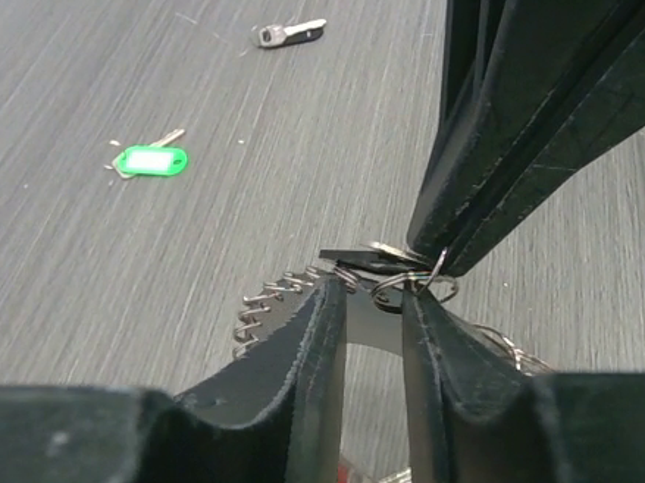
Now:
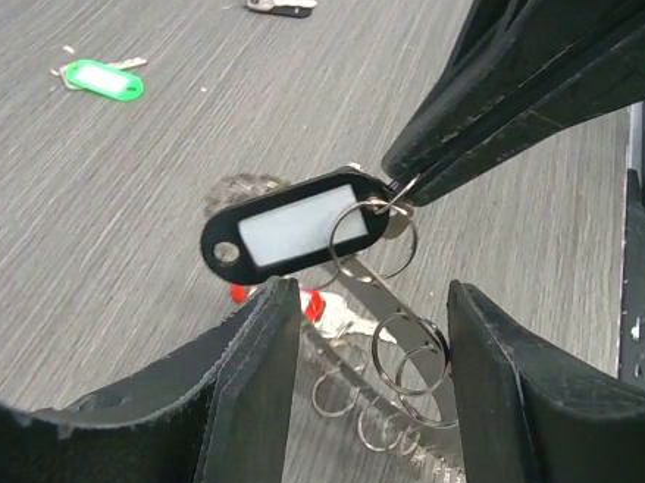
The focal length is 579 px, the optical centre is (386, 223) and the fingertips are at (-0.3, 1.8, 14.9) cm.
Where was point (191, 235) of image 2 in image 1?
[262, 286]
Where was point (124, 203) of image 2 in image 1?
[196, 273]
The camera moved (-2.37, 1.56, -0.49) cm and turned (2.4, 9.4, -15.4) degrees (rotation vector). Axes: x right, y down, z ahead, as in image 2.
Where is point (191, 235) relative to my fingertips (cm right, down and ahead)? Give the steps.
Match in image 1: (262, 286)
Lens distortion: small
Corrected for the turn = (262, 286) rotated by (-2.4, -9.4, 15.4) degrees = (142, 264)
Disparity in x = 142 - 191 = -49 px
Pixels from centre = 142 - 386 = -244 px
Depth = (focal length · move right - pixels from centre · move ahead) / disparity = (579 · (-2.37) - (-244) · (-0.49)) / (-49) = (-1372.23 - 119.56) / (-49) = -1491.79 / (-49) = 30.4 cm
Right of the camera = (x - centre x) · depth / focal length = (191 - 386) · 30.4 / 579 = -10.2 cm
Down from the camera = (y - centre y) · depth / focal length = (235 - 223) · 30.4 / 579 = 0.6 cm
From the fingertips = (right, down, depth) - fingertips = (-10.2, 0.6, 30.4) - (-0.3, 1.8, 14.9) = (-9.9, -1.2, 15.5) cm
Between the fingers? no
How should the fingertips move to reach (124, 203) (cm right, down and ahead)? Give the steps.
Match in image 1: (196, 273)
Lens distortion: small
Corrected for the turn = (196, 273) rotated by (-2.4, -9.4, 15.4) degrees = (74, 232)
Disparity in x = 74 - 124 = -50 px
Pixels from centre = 74 - 386 = -312 px
Depth = (focal length · move right - pixels from centre · move ahead) / disparity = (579 · (-2.37) - (-312) · (-0.49)) / (-50) = (-1372.23 - 152.88) / (-50) = -1525.11 / (-50) = 30.5 cm
Right of the camera ≈ -13.9 cm
Down from the camera ≈ -1.1 cm
From the fingertips = (right, down, depth) - fingertips = (-13.9, -1.1, 30.5) - (-0.3, 1.8, 14.9) = (-13.6, -2.9, 15.6) cm
Between the fingers? no
